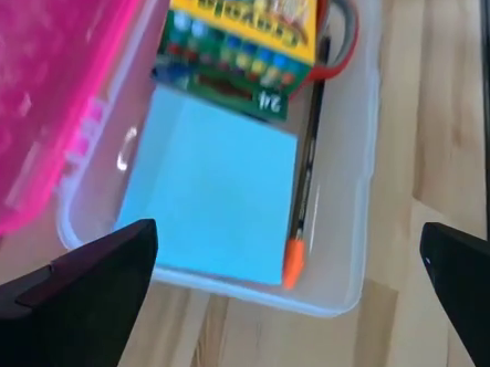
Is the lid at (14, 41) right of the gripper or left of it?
Left.
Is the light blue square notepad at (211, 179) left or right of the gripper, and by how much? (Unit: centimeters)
3 centimeters to the left.
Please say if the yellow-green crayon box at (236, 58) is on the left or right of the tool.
Left.
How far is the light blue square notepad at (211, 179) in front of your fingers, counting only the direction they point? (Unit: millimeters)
About 59 millimeters.
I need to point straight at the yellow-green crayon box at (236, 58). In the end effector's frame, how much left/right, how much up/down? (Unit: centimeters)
2 centimeters to the left; 5 centimeters up.
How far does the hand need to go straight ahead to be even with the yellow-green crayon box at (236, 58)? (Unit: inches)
About 3 inches.
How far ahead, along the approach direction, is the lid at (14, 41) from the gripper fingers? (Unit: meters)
About 0.07 meters.
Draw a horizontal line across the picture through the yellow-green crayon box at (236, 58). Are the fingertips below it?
Yes.
